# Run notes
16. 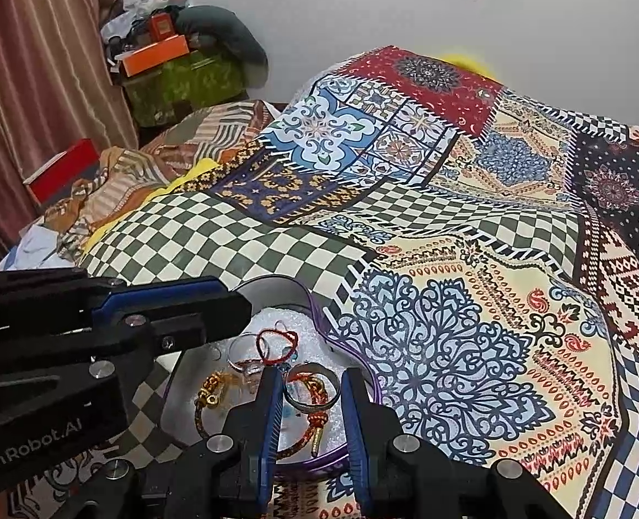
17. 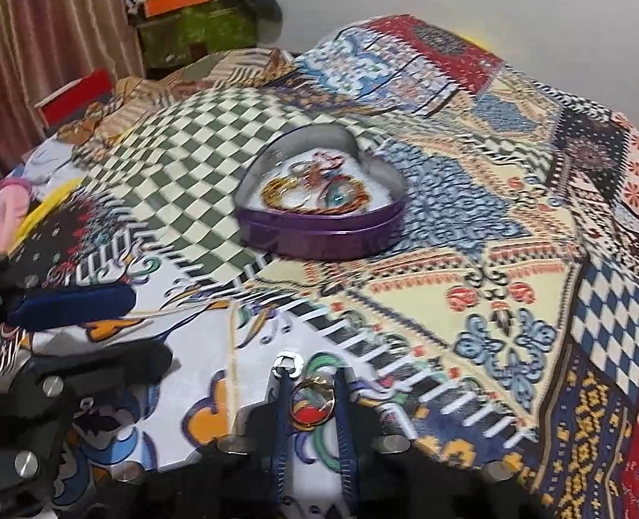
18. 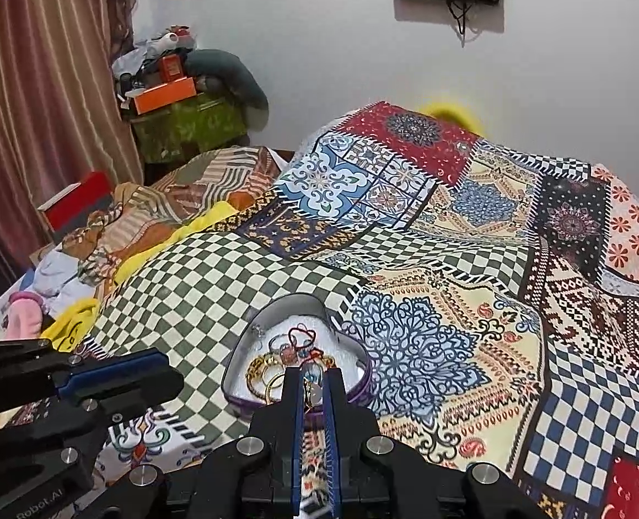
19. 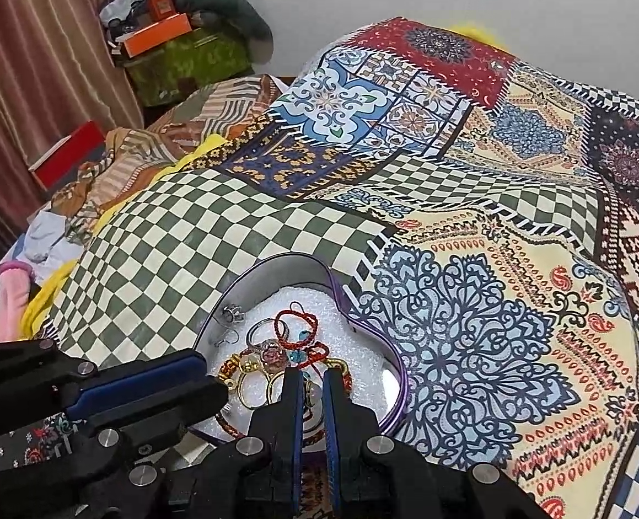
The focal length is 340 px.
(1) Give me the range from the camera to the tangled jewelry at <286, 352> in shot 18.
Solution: 23.4 cm
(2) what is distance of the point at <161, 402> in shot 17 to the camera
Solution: 10.9 cm
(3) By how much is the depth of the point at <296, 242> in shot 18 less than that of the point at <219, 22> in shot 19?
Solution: 79.4 cm
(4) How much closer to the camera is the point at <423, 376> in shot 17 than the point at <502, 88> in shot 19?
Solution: 28.9 cm
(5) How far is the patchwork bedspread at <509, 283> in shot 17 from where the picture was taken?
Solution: 15.6 cm
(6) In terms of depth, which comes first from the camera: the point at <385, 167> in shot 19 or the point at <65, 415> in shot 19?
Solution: The point at <65, 415> in shot 19
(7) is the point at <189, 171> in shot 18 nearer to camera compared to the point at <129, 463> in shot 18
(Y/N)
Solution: N
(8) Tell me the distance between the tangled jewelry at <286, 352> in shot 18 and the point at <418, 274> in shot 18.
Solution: 14.3 cm
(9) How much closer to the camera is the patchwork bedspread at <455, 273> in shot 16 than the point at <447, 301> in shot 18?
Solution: 8.6 cm
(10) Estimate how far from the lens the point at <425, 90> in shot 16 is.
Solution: 45.5 cm
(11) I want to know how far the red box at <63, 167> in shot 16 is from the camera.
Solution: 86.3 cm
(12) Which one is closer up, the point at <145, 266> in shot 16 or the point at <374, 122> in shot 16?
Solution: The point at <145, 266> in shot 16
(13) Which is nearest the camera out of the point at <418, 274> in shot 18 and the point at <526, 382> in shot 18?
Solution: The point at <526, 382> in shot 18
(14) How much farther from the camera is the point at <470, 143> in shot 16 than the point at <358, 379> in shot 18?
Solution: 21.6 cm
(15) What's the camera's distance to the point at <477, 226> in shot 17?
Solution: 20.2 cm
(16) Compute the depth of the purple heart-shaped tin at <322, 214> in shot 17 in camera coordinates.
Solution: 17.5 cm
